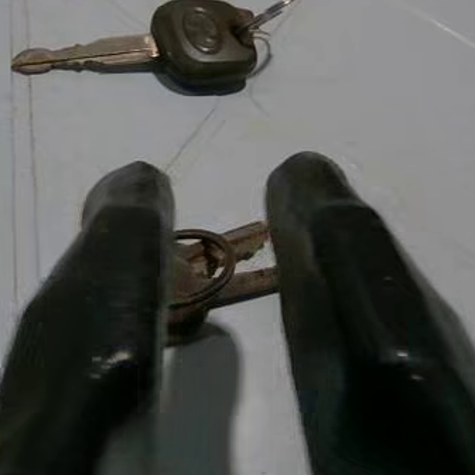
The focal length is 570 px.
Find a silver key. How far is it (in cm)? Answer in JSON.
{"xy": [127, 51], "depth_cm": 17.8}
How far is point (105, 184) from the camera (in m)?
0.103
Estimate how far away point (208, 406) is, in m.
0.118
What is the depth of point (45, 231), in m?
0.136
